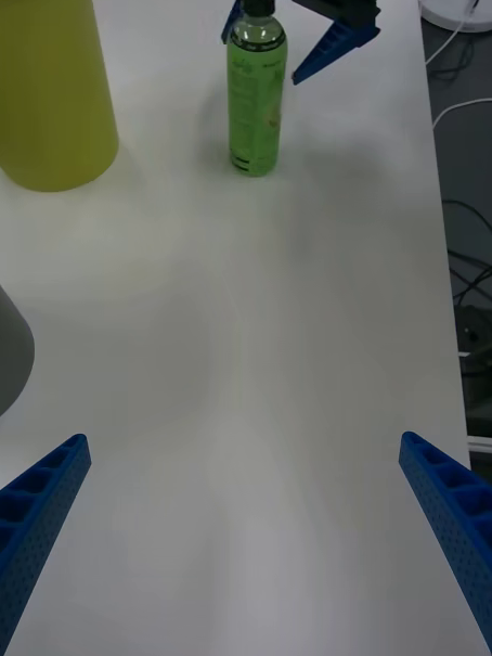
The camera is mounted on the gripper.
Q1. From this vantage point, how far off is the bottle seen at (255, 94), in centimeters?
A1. 42.5 centimeters

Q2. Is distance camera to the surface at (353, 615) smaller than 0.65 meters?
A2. yes

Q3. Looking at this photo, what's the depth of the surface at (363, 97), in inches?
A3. 23.3 inches

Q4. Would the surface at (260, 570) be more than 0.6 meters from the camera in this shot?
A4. no

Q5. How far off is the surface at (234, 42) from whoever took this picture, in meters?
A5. 0.391 meters

